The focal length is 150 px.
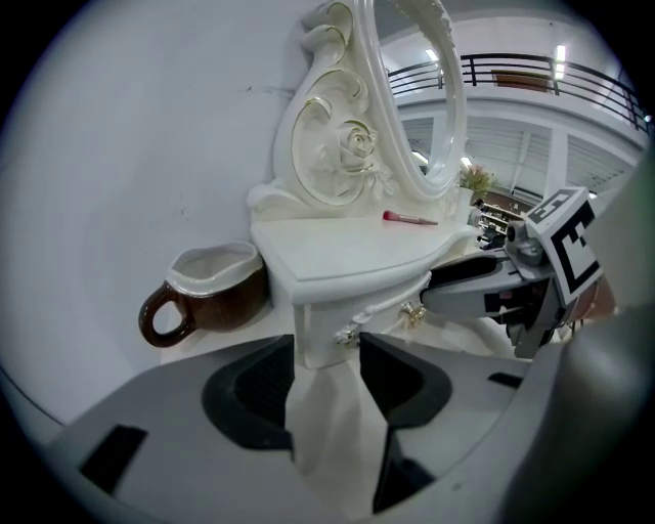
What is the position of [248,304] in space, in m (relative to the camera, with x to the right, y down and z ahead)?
(-0.074, 0.040, 0.133)

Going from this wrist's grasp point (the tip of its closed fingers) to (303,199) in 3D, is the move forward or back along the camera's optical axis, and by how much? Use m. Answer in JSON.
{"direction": "forward", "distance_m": 0.058}

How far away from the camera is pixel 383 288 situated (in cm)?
8.7

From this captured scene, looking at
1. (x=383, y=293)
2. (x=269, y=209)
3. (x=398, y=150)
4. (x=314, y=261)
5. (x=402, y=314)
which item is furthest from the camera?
(x=398, y=150)

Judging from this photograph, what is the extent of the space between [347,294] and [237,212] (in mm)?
164

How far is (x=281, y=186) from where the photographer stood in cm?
15.4

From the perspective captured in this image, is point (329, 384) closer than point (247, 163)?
Yes

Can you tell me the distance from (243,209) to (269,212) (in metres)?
0.039

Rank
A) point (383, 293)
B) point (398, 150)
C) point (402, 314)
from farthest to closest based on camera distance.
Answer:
point (398, 150)
point (402, 314)
point (383, 293)

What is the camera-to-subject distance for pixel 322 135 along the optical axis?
14.9cm

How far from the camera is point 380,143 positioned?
7.68 inches

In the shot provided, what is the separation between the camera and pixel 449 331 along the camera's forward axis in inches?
6.06

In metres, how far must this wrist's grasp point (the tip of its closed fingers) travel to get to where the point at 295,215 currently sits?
0.135

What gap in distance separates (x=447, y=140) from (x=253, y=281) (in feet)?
2.238

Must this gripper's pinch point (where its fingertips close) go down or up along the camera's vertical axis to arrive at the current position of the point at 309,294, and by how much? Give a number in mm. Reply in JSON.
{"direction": "up", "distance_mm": 39}

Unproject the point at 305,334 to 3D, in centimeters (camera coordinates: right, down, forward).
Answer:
(-1.4, 4.6, 9.3)

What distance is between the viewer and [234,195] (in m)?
0.155

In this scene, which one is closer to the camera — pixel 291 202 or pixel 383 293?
pixel 383 293

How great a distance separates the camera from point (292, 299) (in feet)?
0.226

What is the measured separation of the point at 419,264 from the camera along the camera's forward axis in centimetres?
10.2

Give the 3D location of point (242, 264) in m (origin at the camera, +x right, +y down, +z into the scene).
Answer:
(-0.071, 0.002, 0.120)

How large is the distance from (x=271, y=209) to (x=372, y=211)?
162 mm

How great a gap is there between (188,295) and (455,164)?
0.685 metres

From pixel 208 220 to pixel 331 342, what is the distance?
0.594 ft

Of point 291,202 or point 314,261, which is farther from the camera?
point 291,202

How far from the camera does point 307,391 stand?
9.5cm

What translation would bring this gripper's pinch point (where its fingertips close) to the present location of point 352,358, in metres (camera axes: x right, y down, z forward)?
(0.014, 0.028, 0.007)
